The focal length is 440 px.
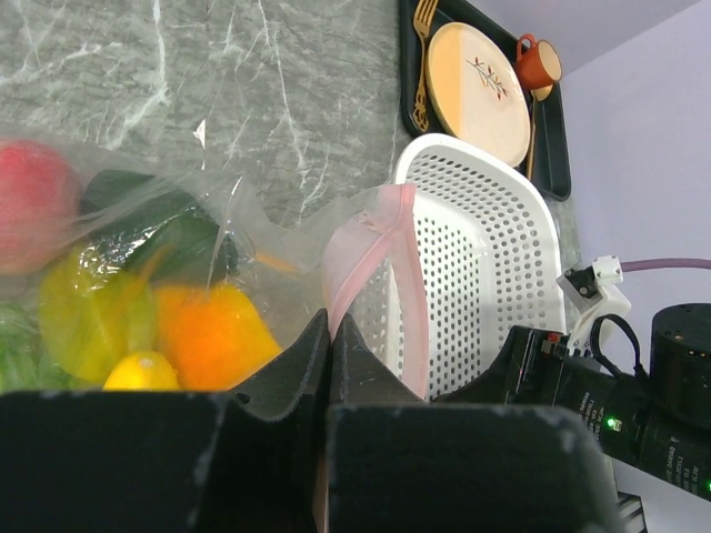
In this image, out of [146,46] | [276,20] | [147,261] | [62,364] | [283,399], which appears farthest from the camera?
[276,20]

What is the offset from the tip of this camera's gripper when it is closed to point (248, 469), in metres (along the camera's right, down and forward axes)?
(-0.006, 0.005, -0.101)

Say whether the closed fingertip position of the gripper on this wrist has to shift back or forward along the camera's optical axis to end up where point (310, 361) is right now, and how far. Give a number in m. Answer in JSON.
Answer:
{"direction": "back", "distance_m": 0.051}

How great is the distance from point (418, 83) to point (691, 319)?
38.6 centimetres

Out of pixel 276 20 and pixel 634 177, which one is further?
pixel 634 177

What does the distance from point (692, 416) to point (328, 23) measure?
1.519 ft

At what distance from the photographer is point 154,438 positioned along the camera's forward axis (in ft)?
0.10

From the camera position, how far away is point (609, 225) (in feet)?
2.31

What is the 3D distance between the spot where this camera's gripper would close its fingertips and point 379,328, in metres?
0.19

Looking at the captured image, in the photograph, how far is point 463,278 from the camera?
0.51 metres

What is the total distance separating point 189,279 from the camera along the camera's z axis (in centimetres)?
27.7

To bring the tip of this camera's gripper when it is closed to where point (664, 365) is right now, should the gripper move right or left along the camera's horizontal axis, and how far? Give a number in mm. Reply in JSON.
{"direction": "right", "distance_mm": 190}

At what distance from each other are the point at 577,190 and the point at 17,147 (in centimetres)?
76.8

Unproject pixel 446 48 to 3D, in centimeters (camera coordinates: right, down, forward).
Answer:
(11.9, -28.6, 55.7)

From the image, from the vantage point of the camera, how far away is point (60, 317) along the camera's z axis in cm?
24.2

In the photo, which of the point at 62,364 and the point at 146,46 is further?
the point at 146,46

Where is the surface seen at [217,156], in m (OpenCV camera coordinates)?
(-0.113, -0.094, 0.358)

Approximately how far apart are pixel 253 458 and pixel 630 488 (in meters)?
0.82

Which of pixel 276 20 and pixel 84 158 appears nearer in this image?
pixel 84 158

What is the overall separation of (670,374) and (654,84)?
23.57 inches

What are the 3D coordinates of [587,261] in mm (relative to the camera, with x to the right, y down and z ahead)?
(388, -13, 718)

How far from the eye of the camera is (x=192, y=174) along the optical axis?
34.2 cm

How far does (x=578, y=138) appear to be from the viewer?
752 millimetres

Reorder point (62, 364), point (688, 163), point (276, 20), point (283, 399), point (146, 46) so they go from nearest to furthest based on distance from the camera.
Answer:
1. point (283, 399)
2. point (62, 364)
3. point (146, 46)
4. point (276, 20)
5. point (688, 163)

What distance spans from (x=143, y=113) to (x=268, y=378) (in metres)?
0.31

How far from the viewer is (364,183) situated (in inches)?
17.63

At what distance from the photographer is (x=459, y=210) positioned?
1.664ft
